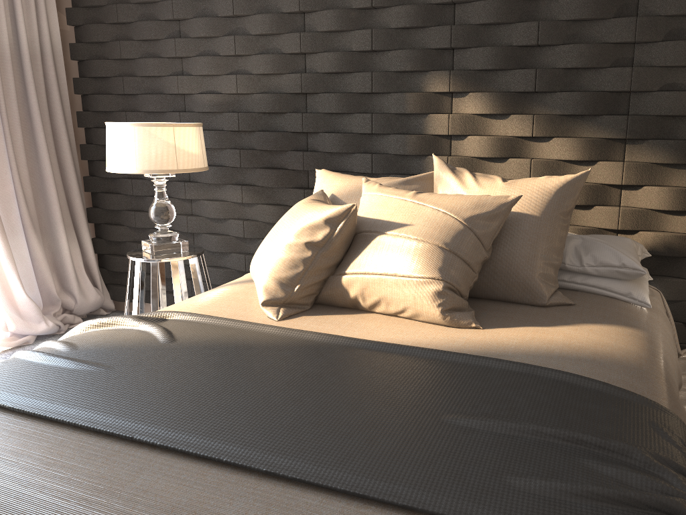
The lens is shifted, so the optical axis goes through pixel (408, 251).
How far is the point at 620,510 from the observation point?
1019 mm

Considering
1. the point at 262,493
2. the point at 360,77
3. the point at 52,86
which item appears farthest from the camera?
the point at 52,86

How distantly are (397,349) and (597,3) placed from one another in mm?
1776

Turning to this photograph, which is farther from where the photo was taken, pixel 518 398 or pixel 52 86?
pixel 52 86

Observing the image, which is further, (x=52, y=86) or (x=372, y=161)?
(x=52, y=86)

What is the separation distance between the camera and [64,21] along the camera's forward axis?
143 inches

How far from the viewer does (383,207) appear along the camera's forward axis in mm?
2064

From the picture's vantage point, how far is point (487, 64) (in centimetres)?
269

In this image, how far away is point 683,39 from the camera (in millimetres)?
2425

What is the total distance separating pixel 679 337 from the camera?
8.66 feet

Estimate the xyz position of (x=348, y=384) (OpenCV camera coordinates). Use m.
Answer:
(-0.14, 0.32, 1.42)

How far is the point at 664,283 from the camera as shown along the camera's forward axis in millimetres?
2599

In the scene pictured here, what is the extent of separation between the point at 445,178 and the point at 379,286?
0.62 metres

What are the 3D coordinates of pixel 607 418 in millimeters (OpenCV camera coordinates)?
(445, 370, 1312)

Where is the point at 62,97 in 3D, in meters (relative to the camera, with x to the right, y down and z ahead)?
(-2.12, -0.94, 3.61)

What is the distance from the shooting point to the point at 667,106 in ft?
8.08

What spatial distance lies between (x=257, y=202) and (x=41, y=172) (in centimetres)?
132

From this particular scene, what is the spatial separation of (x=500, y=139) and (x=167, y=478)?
6.81 feet

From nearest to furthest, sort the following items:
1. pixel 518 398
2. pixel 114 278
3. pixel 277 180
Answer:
1. pixel 518 398
2. pixel 277 180
3. pixel 114 278

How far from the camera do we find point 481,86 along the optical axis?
2749mm

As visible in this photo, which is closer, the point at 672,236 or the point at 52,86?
the point at 672,236

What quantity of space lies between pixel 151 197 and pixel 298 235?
6.52 feet

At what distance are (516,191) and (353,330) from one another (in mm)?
812
